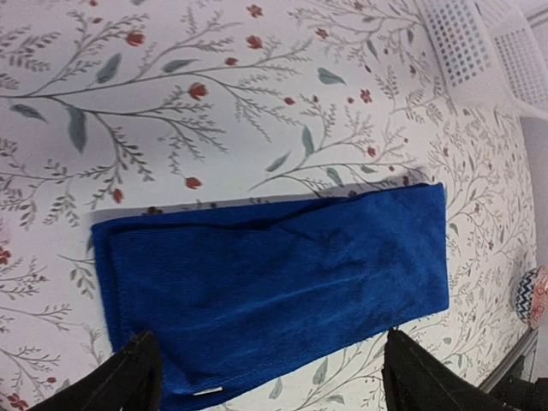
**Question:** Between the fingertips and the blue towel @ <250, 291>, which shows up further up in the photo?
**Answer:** The blue towel @ <250, 291> is further up in the photo.

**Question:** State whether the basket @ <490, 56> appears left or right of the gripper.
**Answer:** Should be right.

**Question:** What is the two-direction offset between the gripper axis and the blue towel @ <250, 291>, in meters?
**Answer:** Shift 0.016m left and 0.061m down.

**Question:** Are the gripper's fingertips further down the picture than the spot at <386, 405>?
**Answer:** No.

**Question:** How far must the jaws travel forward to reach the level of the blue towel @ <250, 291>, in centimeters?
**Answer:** About 9.5cm.

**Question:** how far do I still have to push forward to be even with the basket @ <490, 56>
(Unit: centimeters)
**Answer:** That'd be 22.8cm.

